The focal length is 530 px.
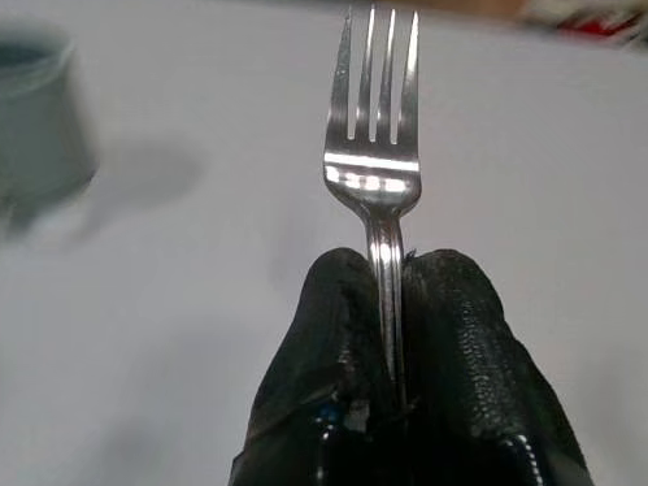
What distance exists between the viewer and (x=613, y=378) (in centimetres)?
24.3

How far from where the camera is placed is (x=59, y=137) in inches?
11.86

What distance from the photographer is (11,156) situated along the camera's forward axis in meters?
0.287

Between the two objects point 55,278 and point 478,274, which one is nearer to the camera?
point 478,274

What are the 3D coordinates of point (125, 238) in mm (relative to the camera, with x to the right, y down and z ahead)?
(-112, -3, 306)

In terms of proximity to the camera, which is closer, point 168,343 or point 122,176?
point 168,343

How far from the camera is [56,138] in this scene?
30.0 centimetres

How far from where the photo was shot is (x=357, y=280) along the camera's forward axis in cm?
8.1

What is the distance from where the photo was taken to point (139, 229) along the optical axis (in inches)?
12.29

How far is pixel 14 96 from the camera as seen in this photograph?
0.273 meters

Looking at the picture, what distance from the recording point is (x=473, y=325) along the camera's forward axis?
2.75 inches

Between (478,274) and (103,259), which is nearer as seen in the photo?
(478,274)

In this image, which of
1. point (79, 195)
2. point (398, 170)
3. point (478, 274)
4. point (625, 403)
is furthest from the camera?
point (79, 195)

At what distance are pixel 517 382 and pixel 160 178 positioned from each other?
32.2 centimetres

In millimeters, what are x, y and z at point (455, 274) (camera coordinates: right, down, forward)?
(21, 5, 84)

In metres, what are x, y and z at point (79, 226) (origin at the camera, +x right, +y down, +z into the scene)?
(-0.140, -0.009, 0.311)

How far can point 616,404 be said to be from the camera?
0.762ft

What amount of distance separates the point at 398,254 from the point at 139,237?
0.777 ft

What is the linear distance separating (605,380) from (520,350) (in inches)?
8.25

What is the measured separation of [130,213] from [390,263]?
0.257 meters

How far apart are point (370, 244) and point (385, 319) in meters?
0.019

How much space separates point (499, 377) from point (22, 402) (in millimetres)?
227

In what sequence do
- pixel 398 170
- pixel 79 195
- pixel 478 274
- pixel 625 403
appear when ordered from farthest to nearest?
pixel 79 195 → pixel 625 403 → pixel 398 170 → pixel 478 274
